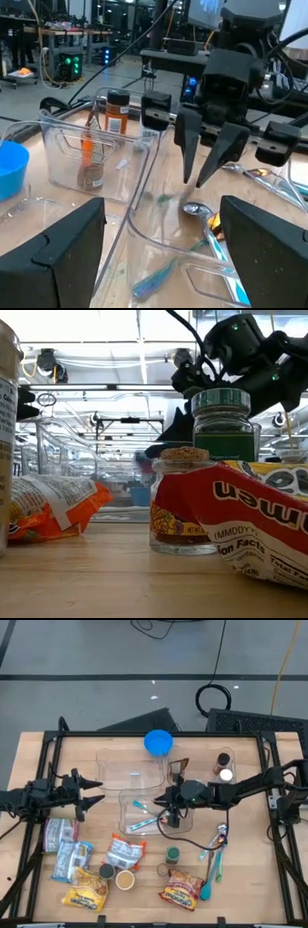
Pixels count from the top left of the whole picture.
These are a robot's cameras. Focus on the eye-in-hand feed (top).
If the gripper moves 20 centimetres in the direction it points, is it still short of the spoon at pixel (196, 208), or not?
A: No B: Yes
=> B
For the fingers to point straight at the spoon at pixel (196, 208), how much horizontal and vertical travel is needed?
A: left by 7.7 centimetres, up by 14.9 centimetres B: right by 7.7 centimetres, down by 14.9 centimetres C: right by 7.7 centimetres, up by 14.9 centimetres D: left by 7.7 centimetres, down by 14.9 centimetres
=> B
